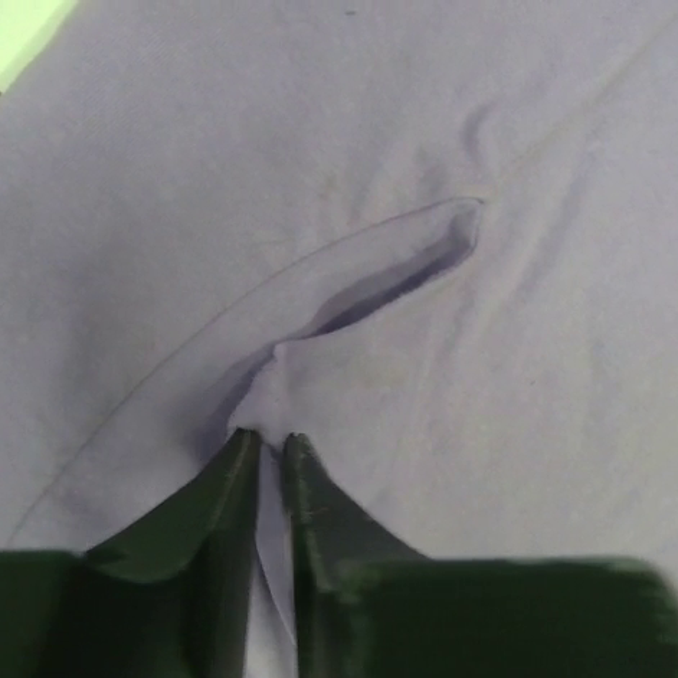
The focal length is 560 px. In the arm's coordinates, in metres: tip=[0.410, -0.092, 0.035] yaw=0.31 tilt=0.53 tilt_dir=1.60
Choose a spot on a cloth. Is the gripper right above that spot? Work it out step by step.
Cloth: pixel (212, 197)
Where the gripper would land: (265, 418)
Offset right in the image ≈ -0.013 m
Offset up in the image ≈ 0.062 m
Image right, in the arm's axes = (cos(yaw), sin(yaw)) = (cos(0.31), sin(0.31)) = (0.952, 0.305)
Image up, in the arm's axes = (-sin(yaw), cos(yaw)) = (-0.305, 0.952)
Move = offset right × image right + offset up × image up = -0.013 × (0.952, 0.305) + 0.062 × (-0.305, 0.952) = (-0.031, 0.055) m
Target = tip + move = (0.410, -0.092) + (-0.031, 0.055) = (0.379, -0.037) m
Length of the move = √((-0.031)² + 0.055²) = 0.063 m
Lined up (within 0.02 m)? 0.063 ≥ 0.02, so no
